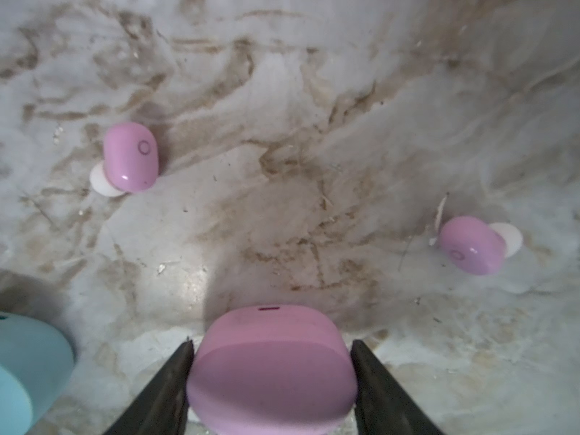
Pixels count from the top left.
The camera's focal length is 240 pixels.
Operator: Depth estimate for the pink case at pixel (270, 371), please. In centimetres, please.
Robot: around 8.1 cm
